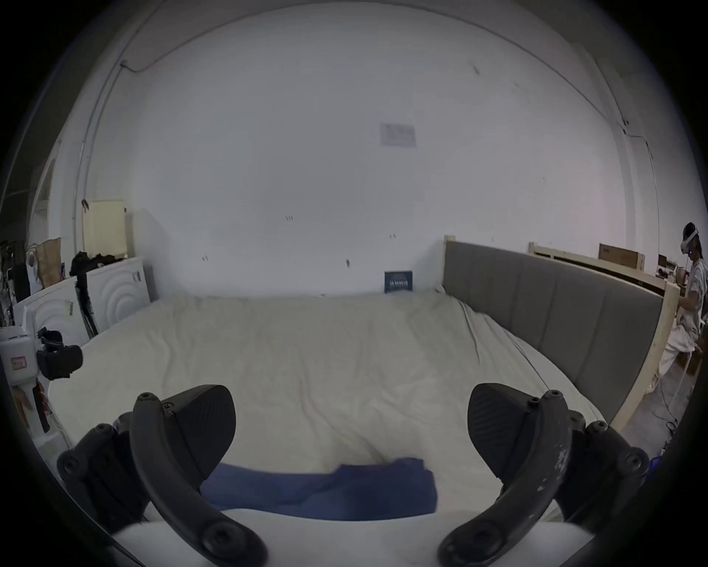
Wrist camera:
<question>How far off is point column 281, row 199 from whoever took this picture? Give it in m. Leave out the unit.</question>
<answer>1.14</answer>
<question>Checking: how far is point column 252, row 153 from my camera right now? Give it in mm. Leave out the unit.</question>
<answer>1052</answer>
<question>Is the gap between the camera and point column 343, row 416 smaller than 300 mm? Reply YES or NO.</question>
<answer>NO</answer>
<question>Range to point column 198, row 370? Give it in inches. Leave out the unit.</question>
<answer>19</answer>
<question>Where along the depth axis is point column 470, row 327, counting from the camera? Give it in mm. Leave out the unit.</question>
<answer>685</answer>
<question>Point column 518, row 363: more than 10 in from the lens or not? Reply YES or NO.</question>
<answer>YES</answer>
